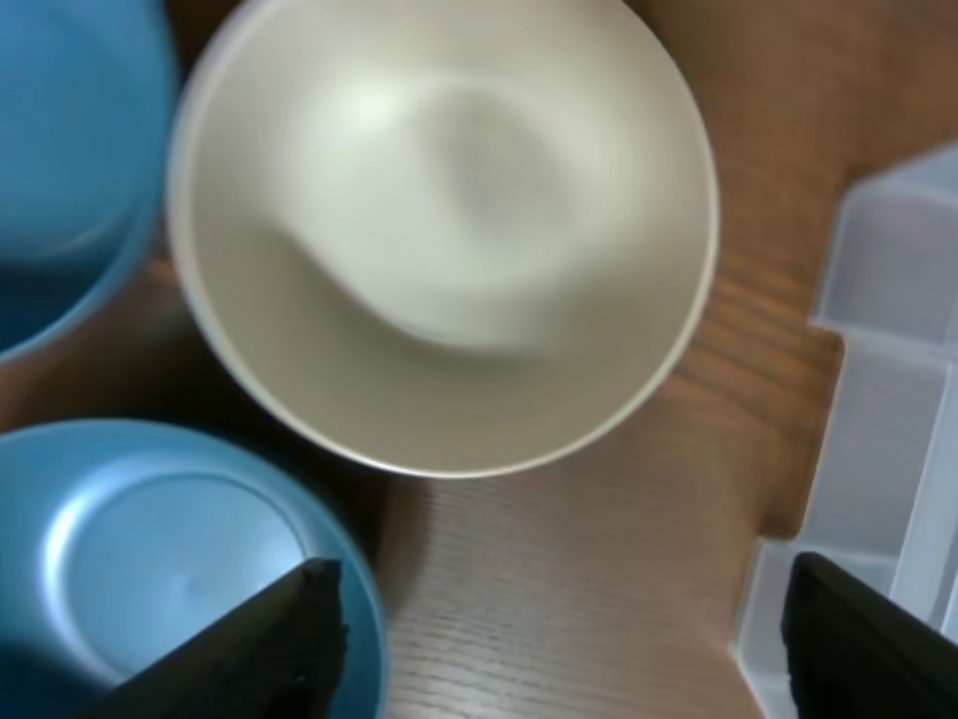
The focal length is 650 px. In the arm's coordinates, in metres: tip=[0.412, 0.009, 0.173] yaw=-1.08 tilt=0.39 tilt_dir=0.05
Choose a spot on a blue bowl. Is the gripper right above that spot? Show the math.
Blue bowl: at (102, 530)
Going straight down, the gripper lands at: (476, 407)
Offset right in the image ≈ -0.147 m
Offset up in the image ≈ -0.050 m
Image right, in the arm's axes = (cos(yaw), sin(yaw)) = (cos(-1.08), sin(-1.08)) = (0.471, -0.882)
Image up, in the arm's axes = (-sin(yaw), cos(yaw)) = (0.882, 0.471)
Move = offset right × image right + offset up × image up = -0.147 × (0.471, -0.882) + (-0.050) × (0.882, 0.471) = (-0.113, 0.106) m
Target = tip + move = (0.412, 0.009) + (-0.113, 0.106) = (0.299, 0.115) m
Length of the move = √((-0.113)² + 0.106²) = 0.155 m
Lined up (within 0.02 m)? 0.155 ≥ 0.02, so no
